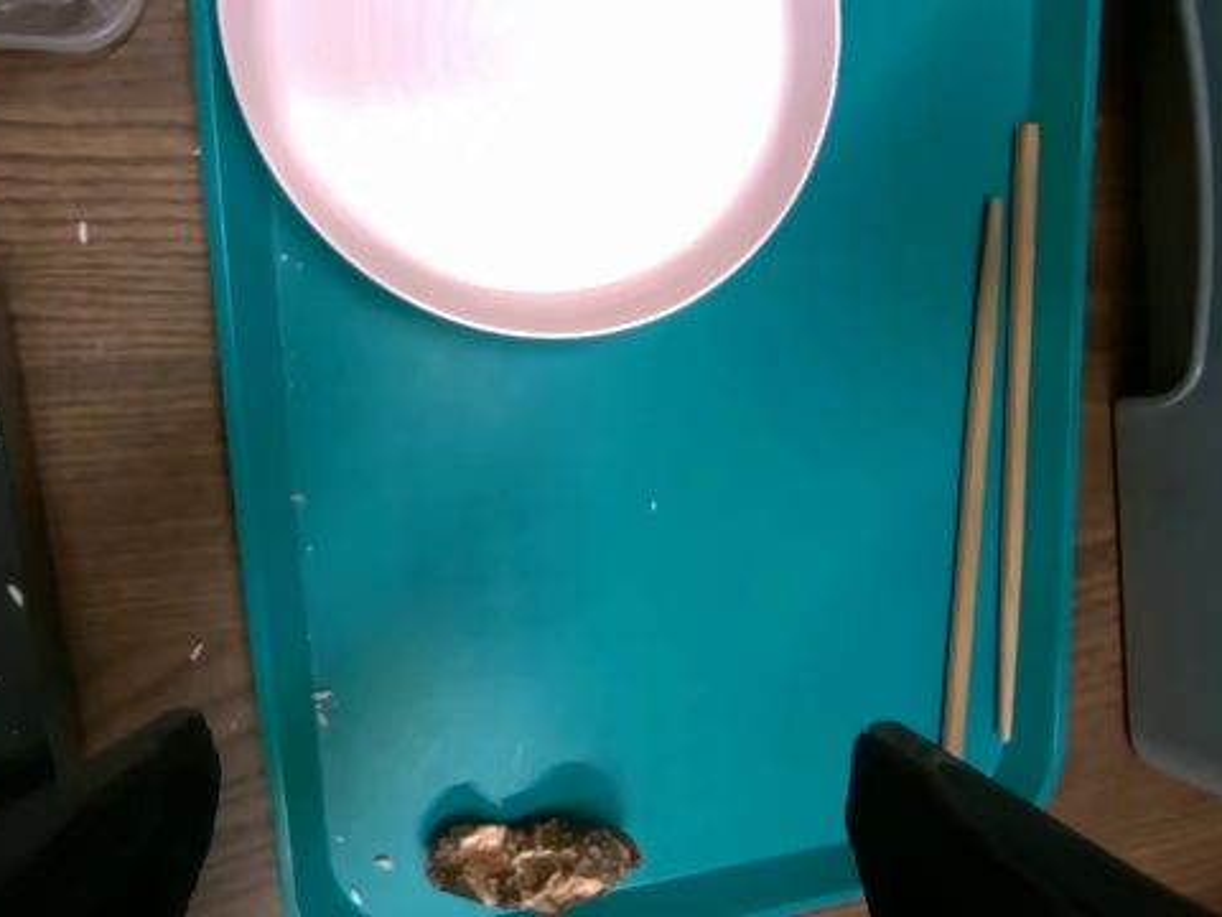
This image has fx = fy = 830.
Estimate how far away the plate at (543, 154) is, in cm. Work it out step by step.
Physical size ≈ 16.5 cm
Edge pixels: (273, 169), (810, 169)
Apparent size = 810 - 273 = 537 px
Depth = focal length · physical size / apparent size = 830 · 16.5 / 537 = 25.5 cm
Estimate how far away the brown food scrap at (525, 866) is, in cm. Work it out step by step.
Physical size ≈ 7.1 cm
Edge pixels: (428, 866), (637, 866)
Apparent size = 637 - 428 = 209 px
Depth = focal length · physical size / apparent size = 830 · 7.1 / 209 = 28.2 cm
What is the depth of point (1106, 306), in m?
0.325
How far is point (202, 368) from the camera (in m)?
0.251
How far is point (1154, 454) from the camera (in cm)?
32.1
